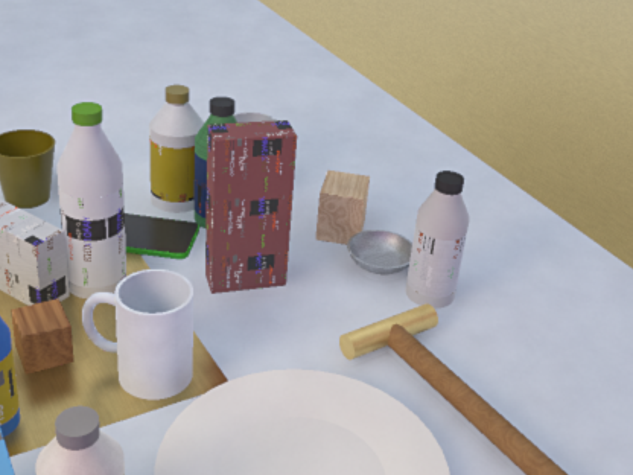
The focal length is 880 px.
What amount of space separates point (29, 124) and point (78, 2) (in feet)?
1.86

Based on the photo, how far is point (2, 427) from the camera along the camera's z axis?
772 millimetres

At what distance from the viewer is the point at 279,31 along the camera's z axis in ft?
5.60

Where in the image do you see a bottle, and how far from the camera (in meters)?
(174,151), 1.066 meters

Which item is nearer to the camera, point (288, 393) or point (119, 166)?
point (288, 393)

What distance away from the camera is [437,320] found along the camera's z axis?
0.94 metres

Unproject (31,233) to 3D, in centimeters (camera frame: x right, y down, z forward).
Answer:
(-29.0, -0.4, 89.7)

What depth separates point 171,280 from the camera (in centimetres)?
83.9

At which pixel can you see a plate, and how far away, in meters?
[302, 472], 0.768 meters

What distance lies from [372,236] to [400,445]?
13.10 inches

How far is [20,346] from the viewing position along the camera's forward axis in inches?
33.06

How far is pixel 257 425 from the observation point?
31.89 inches

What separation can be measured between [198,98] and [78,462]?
2.882 ft

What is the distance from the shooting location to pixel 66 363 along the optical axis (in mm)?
861

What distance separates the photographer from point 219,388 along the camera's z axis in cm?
83.0

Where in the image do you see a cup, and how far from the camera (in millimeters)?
(23, 172), 1057 millimeters

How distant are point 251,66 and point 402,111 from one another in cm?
29.5

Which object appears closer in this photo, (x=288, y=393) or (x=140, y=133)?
(x=288, y=393)

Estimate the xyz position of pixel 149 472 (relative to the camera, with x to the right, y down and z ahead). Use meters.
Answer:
(-0.141, 0.199, 0.759)
